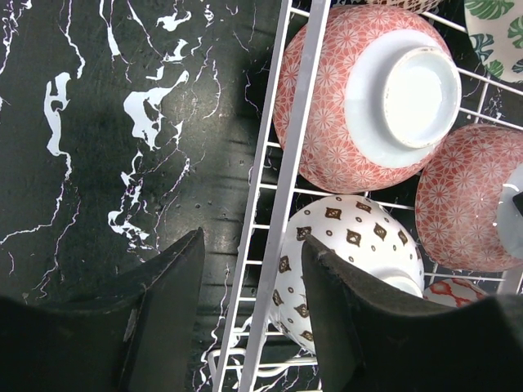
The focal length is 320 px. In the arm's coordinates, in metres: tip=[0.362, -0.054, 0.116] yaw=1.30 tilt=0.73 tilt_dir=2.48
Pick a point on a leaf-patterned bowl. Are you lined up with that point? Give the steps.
Leaf-patterned bowl: at (494, 20)
Where the gripper would land if lowered straight down: (212, 197)
Gap right in the picture ~ 0.179 m
Gap up in the picture ~ 0.121 m
Picture right, in the arm's axes = (cos(yaw), sin(yaw)) = (cos(1.30), sin(1.30)) = (0.267, 0.964)
Picture up, in the arm's axes = (-sin(yaw), cos(yaw)) = (-0.964, 0.267)
Move = gap right * picture right + gap up * picture up = 0.179 * (0.267, 0.964) + 0.121 * (-0.964, 0.267) = (-0.069, 0.205) m
Target = tip + move = (0.362, -0.054) + (-0.069, 0.205) = (0.293, 0.151) m
Distance to move = sqrt((-0.069)**2 + 0.205**2) = 0.216 m
Lined up (within 0.02 m)? 0.216 >= 0.02, so no
